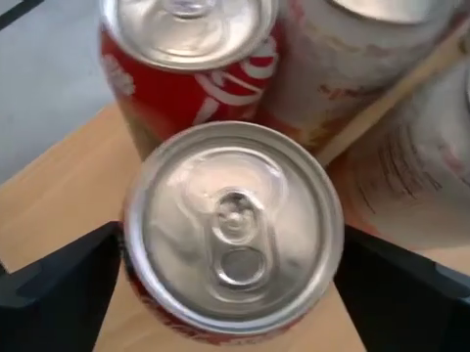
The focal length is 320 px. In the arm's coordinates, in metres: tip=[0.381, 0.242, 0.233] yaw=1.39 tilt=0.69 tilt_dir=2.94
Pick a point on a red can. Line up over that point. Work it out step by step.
Red can: at (232, 230)
Spot straight below the gripper: (220, 234)
Error right in the image ≈ 0.000 m
Error up in the image ≈ -0.004 m
Image right, in the arm's axes = (cos(yaw), sin(yaw)) = (cos(1.39), sin(1.39)) = (0.180, 0.984)
Image up, in the arm's axes = (-sin(yaw), cos(yaw)) = (-0.984, 0.180)
Move = error right * image right + error up * image up = 0.000 * (0.180, 0.984) + (-0.004) * (-0.984, 0.180) = (0.004, -0.001) m
New position = tip + move = (0.381, 0.242) + (0.004, -0.001) = (0.385, 0.241) m
Length of the move = sqrt(0.004^2 + (-0.001)^2) = 0.004 m
Lined up before moving (within 0.02 m)? 0.004 < 0.02, so yes
